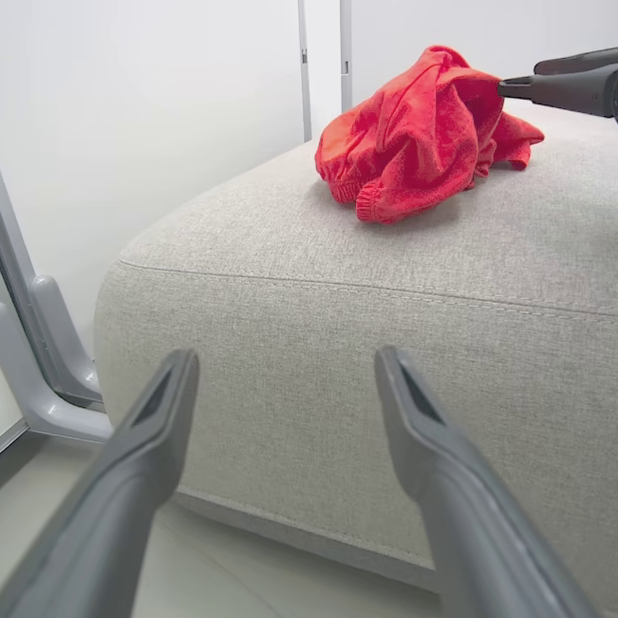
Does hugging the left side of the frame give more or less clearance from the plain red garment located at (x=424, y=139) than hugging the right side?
more

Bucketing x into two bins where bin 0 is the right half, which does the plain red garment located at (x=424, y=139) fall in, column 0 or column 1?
column 0

